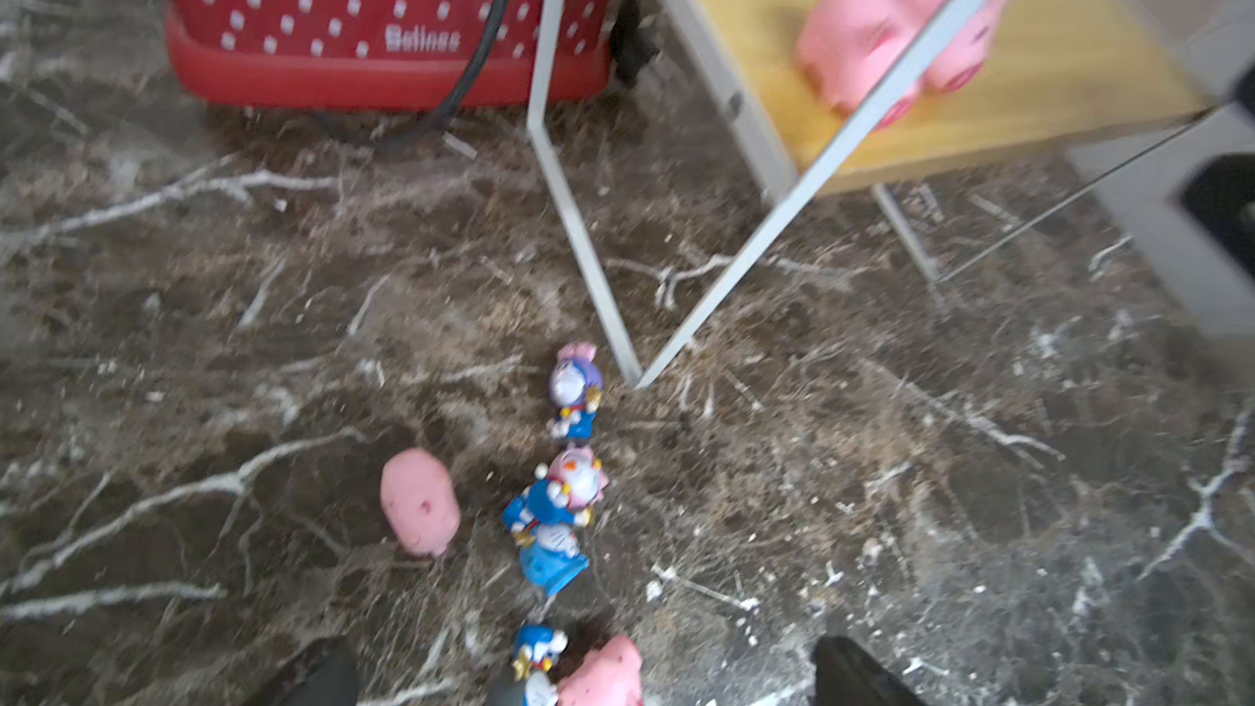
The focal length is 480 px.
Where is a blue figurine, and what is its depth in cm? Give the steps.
Position in the image: (574, 382)
Edges: (576, 343), (576, 441)
Size in pixels = 441 − 343 = 98 px
True size ≈ 5.2 cm
Depth = focal length × true size / size in pixels = 480 × 5.2 / 98 = 25.5 cm
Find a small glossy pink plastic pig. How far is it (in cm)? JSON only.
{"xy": [862, 29], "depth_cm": 15.4}
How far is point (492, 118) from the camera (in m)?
0.350
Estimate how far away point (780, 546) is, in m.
0.284
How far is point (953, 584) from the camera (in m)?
0.302
